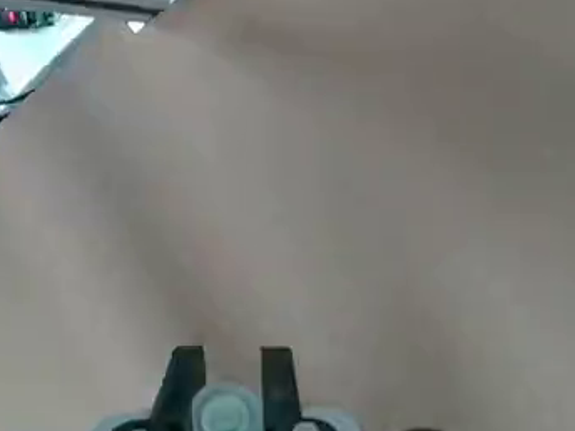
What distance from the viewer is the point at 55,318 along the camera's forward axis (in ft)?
2.558

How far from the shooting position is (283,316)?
2.149ft

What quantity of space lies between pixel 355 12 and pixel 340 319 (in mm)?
288

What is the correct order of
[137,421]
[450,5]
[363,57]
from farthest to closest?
1. [363,57]
2. [450,5]
3. [137,421]

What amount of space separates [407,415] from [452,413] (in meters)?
0.042

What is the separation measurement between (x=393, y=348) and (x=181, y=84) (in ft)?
1.080

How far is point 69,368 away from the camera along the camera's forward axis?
0.786 metres

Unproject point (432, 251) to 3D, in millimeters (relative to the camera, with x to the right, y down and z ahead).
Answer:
(128, 31, 581)

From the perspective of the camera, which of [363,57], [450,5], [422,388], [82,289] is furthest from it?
[82,289]

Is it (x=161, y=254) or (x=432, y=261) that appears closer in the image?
(x=432, y=261)

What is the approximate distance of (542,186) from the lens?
0.532 m

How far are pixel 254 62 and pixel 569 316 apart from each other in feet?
1.164

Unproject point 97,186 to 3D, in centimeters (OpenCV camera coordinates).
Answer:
(-21.1, -3.3, 71.6)

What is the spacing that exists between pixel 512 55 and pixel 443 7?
7.0cm

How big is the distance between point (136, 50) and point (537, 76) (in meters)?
0.392

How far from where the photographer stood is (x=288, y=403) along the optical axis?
0.417 feet

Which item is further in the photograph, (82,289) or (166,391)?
(82,289)

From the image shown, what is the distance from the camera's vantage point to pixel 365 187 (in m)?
0.593

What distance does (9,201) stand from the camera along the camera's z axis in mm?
774

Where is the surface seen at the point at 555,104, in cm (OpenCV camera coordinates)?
(21.5, -8.9, 51.5)

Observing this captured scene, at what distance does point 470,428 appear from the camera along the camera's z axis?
0.600 metres

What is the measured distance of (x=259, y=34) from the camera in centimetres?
60.2

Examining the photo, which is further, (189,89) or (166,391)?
(189,89)
